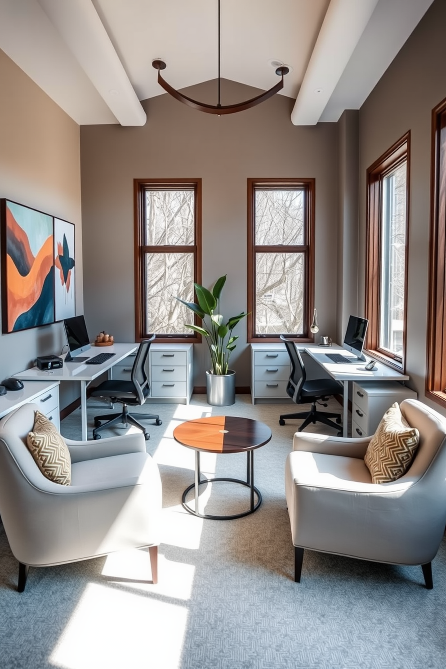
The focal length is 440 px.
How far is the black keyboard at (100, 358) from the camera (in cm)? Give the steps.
Edges: (89, 364), (112, 352)
Actual span ~ 23.7 cm
Span in pixels = sqrt((112 - 89)**2 + (364 - 352)**2) = 26 px
Depth = focal length * actual span / span in pixels = 440 * 23.7 / 26 = 401.1 cm
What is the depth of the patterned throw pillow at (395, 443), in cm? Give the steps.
Edges: (406, 421), (373, 483)
Actual span ~ 31.7 cm
Span in pixels = sqrt((406 - 373)**2 + (483 - 421)**2) = 70 px
Depth = focal length * actual span / span in pixels = 440 * 31.7 / 70 = 199.3 cm
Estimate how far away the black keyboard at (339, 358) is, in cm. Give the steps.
Edges: (324, 354), (351, 361)
Actual span ~ 25.6 cm
Span in pixels = sqrt((351 - 324)**2 + (361 - 354)**2) = 28 px
Depth = focal length * actual span / span in pixels = 440 * 25.6 / 28 = 402.3 cm
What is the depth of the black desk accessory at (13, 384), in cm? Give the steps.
Edges: (0, 385), (23, 385)
Actual span ~ 15.7 cm
Span in pixels = 23 - 0 = 23 px
Depth = focal length * actual span / span in pixels = 440 * 15.7 / 23 = 300.3 cm
